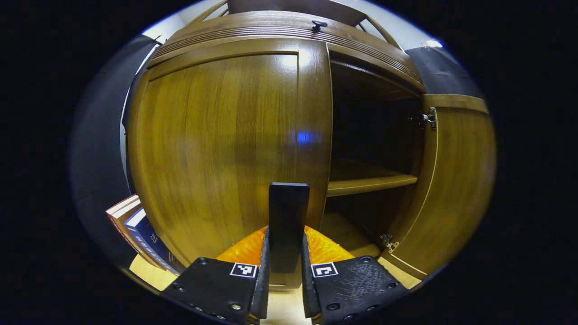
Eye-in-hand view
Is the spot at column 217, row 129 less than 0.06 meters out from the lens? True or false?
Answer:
False.
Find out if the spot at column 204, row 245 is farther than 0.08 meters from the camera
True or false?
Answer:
True.
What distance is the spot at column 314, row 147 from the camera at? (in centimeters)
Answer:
About 14.7 centimeters.
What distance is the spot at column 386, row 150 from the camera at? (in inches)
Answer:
About 12.2 inches.
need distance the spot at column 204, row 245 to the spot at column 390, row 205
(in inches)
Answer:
About 17.5 inches.
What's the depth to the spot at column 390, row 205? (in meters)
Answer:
About 0.307 meters.
